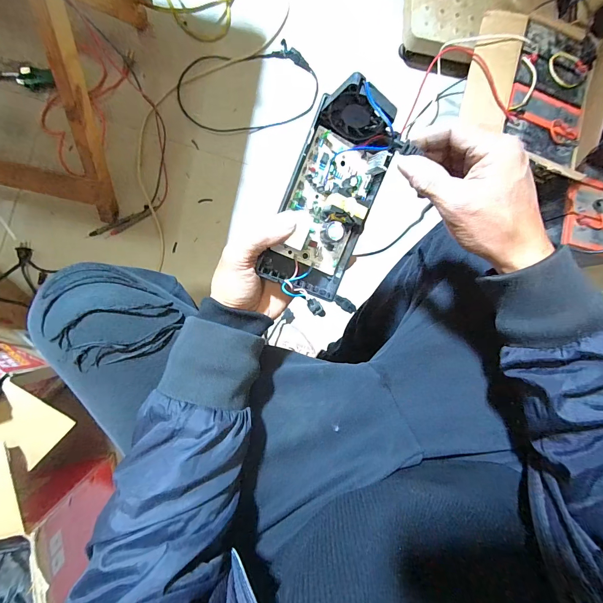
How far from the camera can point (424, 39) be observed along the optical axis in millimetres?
800

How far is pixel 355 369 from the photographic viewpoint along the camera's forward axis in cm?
41.0

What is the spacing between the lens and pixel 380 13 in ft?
2.849

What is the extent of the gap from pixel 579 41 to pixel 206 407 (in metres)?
1.083

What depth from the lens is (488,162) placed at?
246 mm

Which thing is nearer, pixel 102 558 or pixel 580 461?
pixel 102 558

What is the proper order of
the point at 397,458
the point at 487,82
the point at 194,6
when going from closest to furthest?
the point at 397,458 → the point at 487,82 → the point at 194,6

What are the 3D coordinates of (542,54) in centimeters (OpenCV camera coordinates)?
(53.5, -54.8, 71.5)

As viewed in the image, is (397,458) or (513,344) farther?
(397,458)

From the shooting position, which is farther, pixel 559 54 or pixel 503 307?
pixel 559 54

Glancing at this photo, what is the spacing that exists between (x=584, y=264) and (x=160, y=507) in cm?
103.3

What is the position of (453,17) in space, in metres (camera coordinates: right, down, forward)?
(0.377, -0.704, 0.798)

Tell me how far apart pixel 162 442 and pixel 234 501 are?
0.297ft

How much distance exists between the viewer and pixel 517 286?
268 millimetres

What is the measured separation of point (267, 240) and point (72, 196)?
0.672m

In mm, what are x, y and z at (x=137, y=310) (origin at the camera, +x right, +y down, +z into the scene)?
(-164, 9, 322)

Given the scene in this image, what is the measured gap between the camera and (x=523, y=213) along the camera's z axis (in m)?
0.251

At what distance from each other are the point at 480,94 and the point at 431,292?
0.558 meters

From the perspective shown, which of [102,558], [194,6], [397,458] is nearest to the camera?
[102,558]

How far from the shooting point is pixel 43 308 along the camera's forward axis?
30.1 cm

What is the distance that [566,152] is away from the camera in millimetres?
712

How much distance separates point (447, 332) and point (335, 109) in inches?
12.33

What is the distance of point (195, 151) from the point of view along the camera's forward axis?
801 mm
